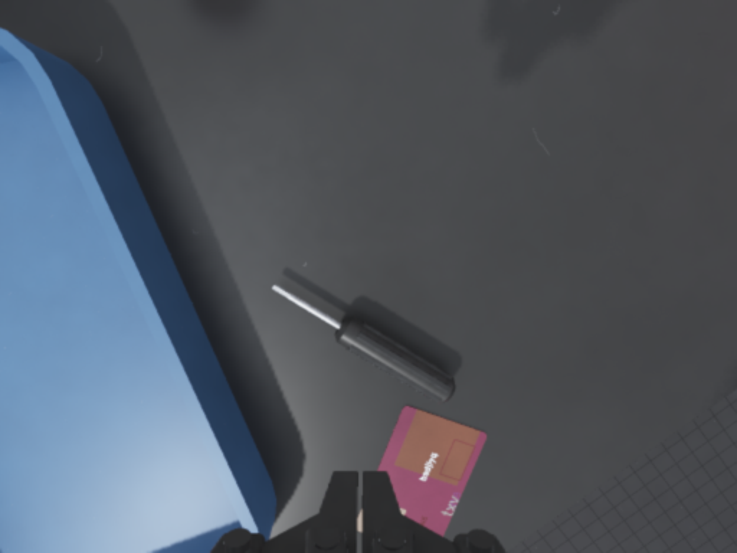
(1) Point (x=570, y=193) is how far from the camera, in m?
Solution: 0.241
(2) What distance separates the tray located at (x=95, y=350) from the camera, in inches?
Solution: 9.6
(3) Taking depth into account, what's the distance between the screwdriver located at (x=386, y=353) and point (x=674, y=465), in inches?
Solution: 49.4
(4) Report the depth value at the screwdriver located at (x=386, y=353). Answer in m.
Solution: 0.233
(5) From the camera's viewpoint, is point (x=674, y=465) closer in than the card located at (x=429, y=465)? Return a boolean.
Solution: false
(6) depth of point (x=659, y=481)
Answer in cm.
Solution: 111.9
